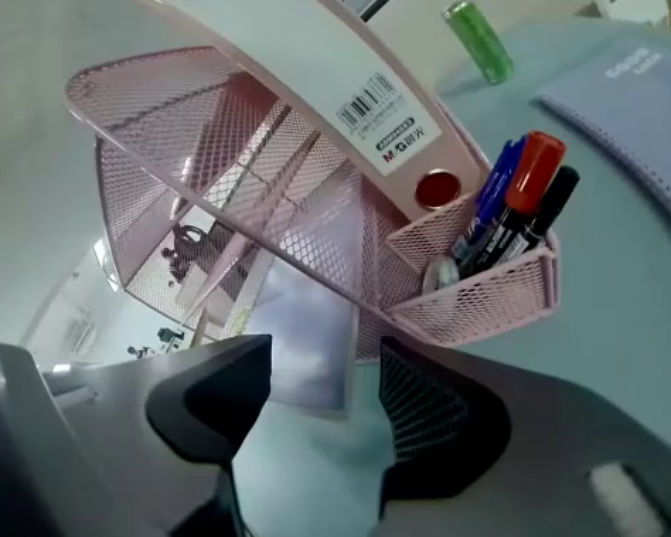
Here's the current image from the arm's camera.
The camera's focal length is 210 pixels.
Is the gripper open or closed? The gripper is open, with a gap between its two fingers.
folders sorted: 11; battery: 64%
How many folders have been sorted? 11 folders
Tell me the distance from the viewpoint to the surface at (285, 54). 7.1 cm.
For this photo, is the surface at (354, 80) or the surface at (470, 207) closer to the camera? The surface at (354, 80).
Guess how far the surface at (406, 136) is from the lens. 10.0 cm.
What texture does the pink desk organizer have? It has a mesh texture with many small holes.
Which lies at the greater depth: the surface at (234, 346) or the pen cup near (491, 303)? The pen cup near (491, 303).
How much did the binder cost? The photo can't show what the binder cost.
